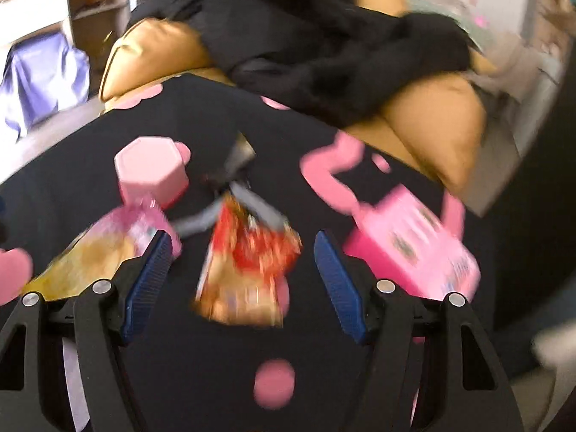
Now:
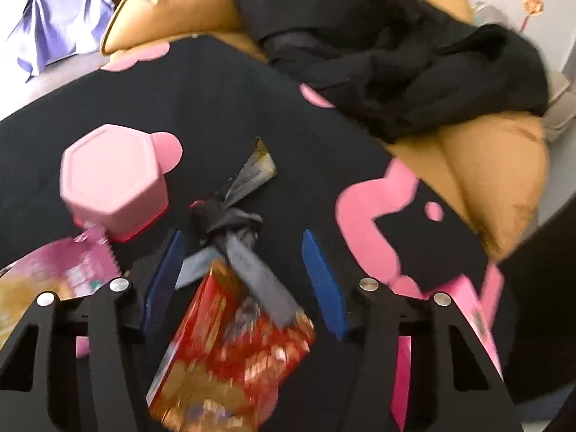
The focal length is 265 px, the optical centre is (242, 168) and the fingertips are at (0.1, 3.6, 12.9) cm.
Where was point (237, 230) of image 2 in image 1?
[237, 180]
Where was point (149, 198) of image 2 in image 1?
[177, 176]
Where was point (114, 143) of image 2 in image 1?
[148, 146]
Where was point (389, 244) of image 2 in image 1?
[345, 186]
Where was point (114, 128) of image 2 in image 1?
[146, 138]
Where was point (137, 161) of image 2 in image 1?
[167, 153]
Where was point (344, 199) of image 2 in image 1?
[304, 161]
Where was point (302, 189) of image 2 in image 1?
[274, 161]
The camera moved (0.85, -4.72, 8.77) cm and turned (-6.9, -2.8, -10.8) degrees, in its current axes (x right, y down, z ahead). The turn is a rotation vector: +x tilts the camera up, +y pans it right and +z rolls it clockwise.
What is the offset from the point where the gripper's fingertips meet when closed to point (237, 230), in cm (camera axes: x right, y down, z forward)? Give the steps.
In image 1: (237, 180)
Lens distortion: small
Without the rotation = (237, 180) rotated by (6.9, 2.8, 10.8) degrees = (251, 148)
Shift in y = 148 - 230 = -82 px
Pixels from centre = 148 - 168 = -20 px
Depth = (focal length * move down - pixels from centre * move ahead) / shift = (265 * (-4.72) - (-20) * 8.77) / (-82) = (-1250.8 - (-175.4)) / (-82) = -1075.4 / (-82) = 13.1 cm
Right of the camera = (x - centre x) * depth / focal length = (237 - 242) * 13.1 / 265 = -0.2 cm
Down from the camera = (y - centre y) * depth / focal length = (230 - 168) * 13.1 / 265 = 3.1 cm
Offset = (right, down, depth) - fingertips = (-0.2, 3.1, 13.1) - (0.1, 3.6, 12.9) = (-0.3, -0.5, 0.2) cm
Between the fingers? yes
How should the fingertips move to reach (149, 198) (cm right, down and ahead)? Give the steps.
In image 1: (177, 176)
Lens distortion: small
Without the rotation = (177, 176) rotated by (6.9, 2.8, 10.8) degrees = (193, 133)
Shift in y = 133 - 198 = -65 px
Pixels from centre = 133 - 168 = -35 px
Depth = (focal length * move down - pixels from centre * move ahead) / shift = (265 * (-4.72) - (-35) * 8.77) / (-65) = (-1250.8 - (-306.95)) / (-65) = -943.85 / (-65) = 14.5 cm
Right of the camera: about -5.4 cm
Down from the camera: about 1.8 cm
Offset = (right, down, depth) - fingertips = (-5.4, 1.8, 14.5) - (0.1, 3.6, 12.9) = (-5.5, -1.8, 1.6) cm
Between the fingers? no
